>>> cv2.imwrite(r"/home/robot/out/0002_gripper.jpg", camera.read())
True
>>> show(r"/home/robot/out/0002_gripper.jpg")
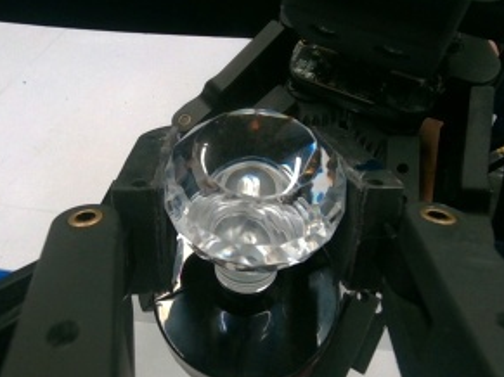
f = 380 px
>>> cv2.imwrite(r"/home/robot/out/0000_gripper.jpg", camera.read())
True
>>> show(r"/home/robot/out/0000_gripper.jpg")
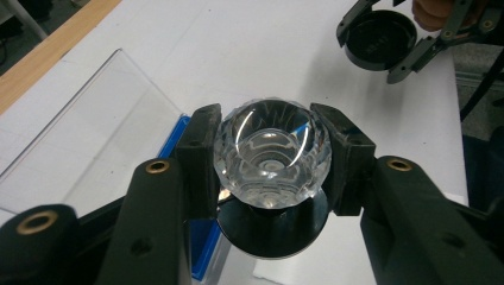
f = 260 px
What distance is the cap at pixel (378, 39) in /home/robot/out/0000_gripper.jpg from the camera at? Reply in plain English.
The z-distance from the camera to the cap at pixel (378, 39) in /home/robot/out/0000_gripper.jpg is 21.2 centimetres.
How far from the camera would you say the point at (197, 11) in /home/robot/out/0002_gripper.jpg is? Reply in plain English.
The camera sees the point at (197, 11) in /home/robot/out/0002_gripper.jpg at a depth of 75.7 centimetres.
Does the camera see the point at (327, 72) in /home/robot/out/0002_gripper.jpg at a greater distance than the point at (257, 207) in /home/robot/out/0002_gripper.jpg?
Yes
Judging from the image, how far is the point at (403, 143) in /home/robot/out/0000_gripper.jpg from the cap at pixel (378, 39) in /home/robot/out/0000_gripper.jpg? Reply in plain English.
Measured point to point, the point at (403, 143) in /home/robot/out/0000_gripper.jpg and the cap at pixel (378, 39) in /home/robot/out/0000_gripper.jpg are 10.0 centimetres apart.
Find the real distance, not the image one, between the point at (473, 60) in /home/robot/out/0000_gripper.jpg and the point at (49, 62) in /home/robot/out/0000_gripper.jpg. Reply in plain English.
The point at (473, 60) in /home/robot/out/0000_gripper.jpg and the point at (49, 62) in /home/robot/out/0000_gripper.jpg are 157.6 centimetres apart.
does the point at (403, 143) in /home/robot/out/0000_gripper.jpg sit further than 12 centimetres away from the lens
Yes
